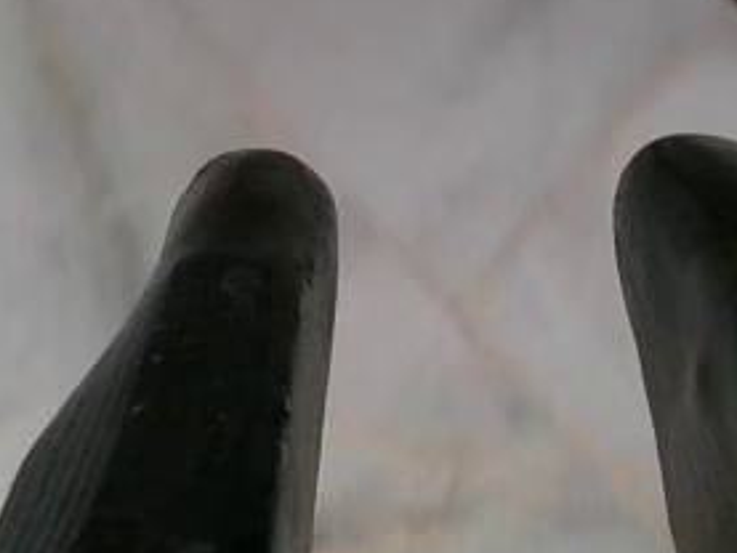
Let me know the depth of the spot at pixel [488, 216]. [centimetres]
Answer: Maybe 71.5 centimetres.
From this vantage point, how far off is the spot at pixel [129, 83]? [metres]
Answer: That's 0.782 metres.
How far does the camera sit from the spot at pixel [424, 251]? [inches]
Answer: That's 28.3 inches.
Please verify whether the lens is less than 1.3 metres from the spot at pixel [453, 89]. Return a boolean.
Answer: True
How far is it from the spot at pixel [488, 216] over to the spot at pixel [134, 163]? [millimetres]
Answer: Estimated: 248 millimetres.
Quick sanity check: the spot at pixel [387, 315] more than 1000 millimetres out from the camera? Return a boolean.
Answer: False
